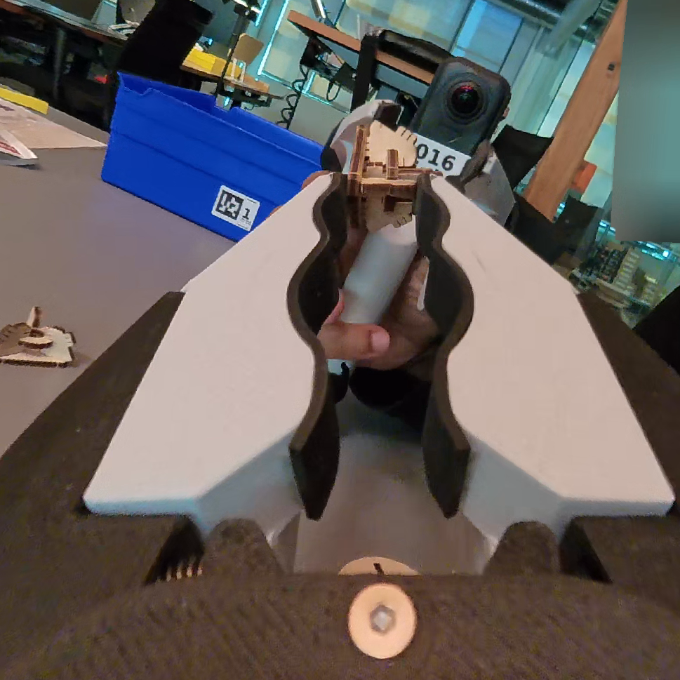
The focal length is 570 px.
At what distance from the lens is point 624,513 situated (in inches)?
2.57

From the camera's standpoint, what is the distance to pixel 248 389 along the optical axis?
0.265ft

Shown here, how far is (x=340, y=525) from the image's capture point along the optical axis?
0.258 m

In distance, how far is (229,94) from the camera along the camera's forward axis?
4050mm

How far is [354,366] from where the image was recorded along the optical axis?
0.298m

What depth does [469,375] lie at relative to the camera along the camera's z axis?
8.0cm

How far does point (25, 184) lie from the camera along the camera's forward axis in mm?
456

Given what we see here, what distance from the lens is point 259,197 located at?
1.684ft

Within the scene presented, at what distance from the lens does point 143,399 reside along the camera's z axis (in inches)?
3.18
